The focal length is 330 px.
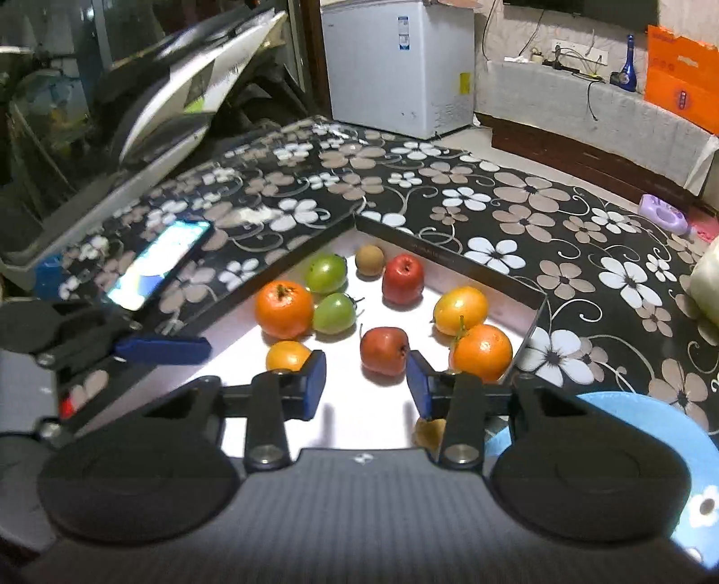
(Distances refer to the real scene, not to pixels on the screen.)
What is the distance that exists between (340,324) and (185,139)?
100.2 cm

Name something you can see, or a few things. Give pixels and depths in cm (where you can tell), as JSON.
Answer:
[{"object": "white freezer", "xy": [400, 63], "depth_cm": 153.3}, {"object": "blue cartoon plate", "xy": [660, 431]}, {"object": "lit phone", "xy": [162, 262], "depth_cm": 31.2}, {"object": "black-rimmed white tray", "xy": [440, 251], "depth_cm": 23.9}]

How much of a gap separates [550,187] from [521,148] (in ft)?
4.711

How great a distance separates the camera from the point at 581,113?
3.882 ft

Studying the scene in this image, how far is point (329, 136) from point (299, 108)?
2.857 ft

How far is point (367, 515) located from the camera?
0.042 metres

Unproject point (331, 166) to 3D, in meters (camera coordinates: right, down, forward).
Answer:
(-0.049, -0.162, 0.472)

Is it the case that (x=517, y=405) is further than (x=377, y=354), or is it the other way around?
(x=377, y=354)

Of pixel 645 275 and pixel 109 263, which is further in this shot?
pixel 109 263

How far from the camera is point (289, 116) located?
52.03 inches

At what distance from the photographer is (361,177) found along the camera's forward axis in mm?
437

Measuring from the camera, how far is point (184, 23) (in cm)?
152.1

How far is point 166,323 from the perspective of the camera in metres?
0.261

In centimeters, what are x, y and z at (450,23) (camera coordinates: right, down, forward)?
(47.5, -140.1, 140.7)

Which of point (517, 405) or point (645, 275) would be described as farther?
point (645, 275)

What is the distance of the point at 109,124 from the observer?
2.510 feet

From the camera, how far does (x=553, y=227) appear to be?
1.051 ft

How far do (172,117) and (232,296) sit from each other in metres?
0.964
